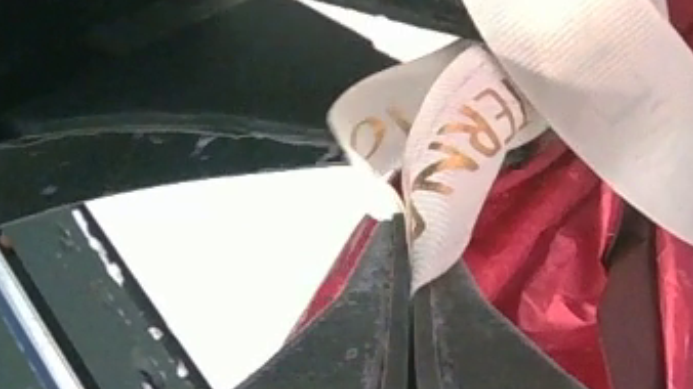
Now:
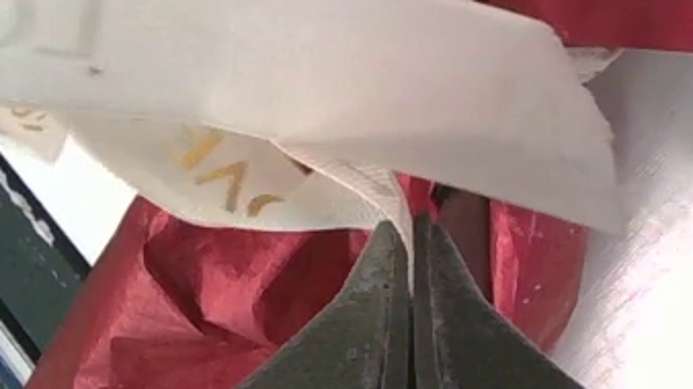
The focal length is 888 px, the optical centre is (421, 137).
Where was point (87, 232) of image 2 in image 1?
[154, 273]
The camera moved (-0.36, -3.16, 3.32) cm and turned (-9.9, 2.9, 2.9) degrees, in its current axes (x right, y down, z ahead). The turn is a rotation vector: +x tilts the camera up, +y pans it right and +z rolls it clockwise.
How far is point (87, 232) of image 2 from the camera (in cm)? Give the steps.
Match in image 1: (154, 273)
Lens distortion: small
Without the rotation = (154, 273) rotated by (9.9, -2.9, -2.9) degrees = (111, 134)
Shift in y = 134 - 232 = -98 px
Pixels from centre = 134 - 137 = -3 px
Depth = (focal length * move down - pixels from centre * move ahead) / shift = (888 * (-3.16) - (-3) * 3.32) / (-98) = (-2806.08 - (-9.96)) / (-98) = -2796.12 / (-98) = 28.5 cm
